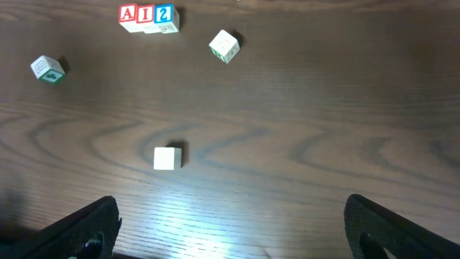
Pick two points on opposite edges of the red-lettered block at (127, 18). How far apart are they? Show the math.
Actual size ≈ 3.1 cm
Edges: (118, 21), (137, 16)
Apparent size = √((137 - 118)² + (21 - 16)²) = 20 px
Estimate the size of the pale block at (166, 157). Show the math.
Actual size ≈ 3.8 cm
Edges: (154, 157), (181, 159)
Apparent size = √((181 - 154)² + (159 - 157)²) = 27 px
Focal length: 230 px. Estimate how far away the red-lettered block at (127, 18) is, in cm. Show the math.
Depth = focal length × actual size / apparent size = 230 × 3.1 / 20 = 35.6 cm
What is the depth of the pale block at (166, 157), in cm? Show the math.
Depth = focal length × actual size / apparent size = 230 × 3.8 / 27 = 32.4 cm
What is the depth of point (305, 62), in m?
0.333
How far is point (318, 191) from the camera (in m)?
0.309
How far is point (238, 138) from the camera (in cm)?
33.7
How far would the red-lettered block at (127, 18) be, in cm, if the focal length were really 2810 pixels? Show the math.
Depth = focal length × actual size / apparent size = 2810 × 3.1 / 20 = 435.6 cm
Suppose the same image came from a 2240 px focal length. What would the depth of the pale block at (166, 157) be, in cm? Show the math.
Depth = focal length × actual size / apparent size = 2240 × 3.8 / 27 = 315.3 cm
